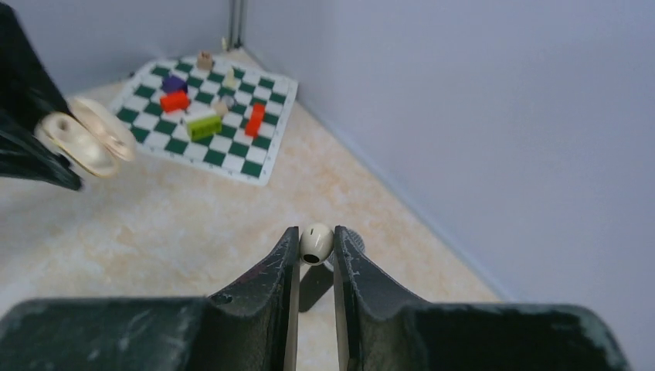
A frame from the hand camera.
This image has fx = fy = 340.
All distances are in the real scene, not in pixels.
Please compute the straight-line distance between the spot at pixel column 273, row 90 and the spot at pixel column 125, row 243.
Approx. 47 centimetres
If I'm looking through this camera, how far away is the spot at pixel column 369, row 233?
Approx. 66 centimetres
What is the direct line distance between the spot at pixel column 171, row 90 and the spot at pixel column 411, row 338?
Approx. 76 centimetres
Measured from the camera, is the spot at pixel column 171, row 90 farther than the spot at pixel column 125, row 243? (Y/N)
Y
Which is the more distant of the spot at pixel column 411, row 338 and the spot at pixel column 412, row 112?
The spot at pixel column 412, row 112
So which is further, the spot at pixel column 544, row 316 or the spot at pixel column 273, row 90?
The spot at pixel column 273, row 90
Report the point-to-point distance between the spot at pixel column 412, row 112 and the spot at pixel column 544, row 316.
Approx. 64 centimetres
